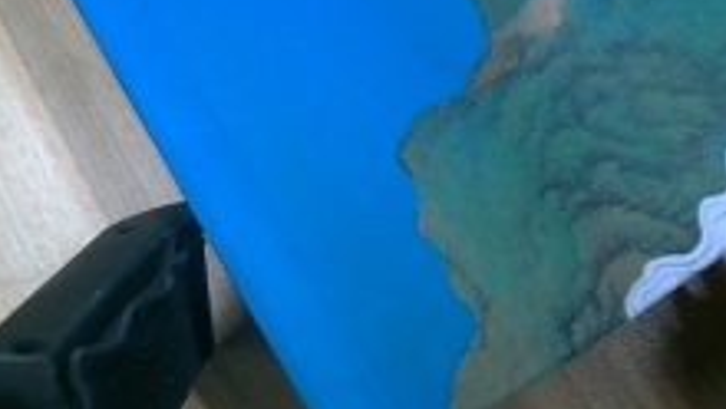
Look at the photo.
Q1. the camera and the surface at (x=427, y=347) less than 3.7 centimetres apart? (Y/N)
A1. N.

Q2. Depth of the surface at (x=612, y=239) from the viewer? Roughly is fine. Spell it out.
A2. Seven centimetres.

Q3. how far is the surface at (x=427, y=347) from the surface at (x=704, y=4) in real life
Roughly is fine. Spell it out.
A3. Five centimetres.

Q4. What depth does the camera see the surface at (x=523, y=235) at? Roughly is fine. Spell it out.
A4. Eight centimetres.

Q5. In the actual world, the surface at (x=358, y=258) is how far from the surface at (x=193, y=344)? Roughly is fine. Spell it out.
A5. Two centimetres.

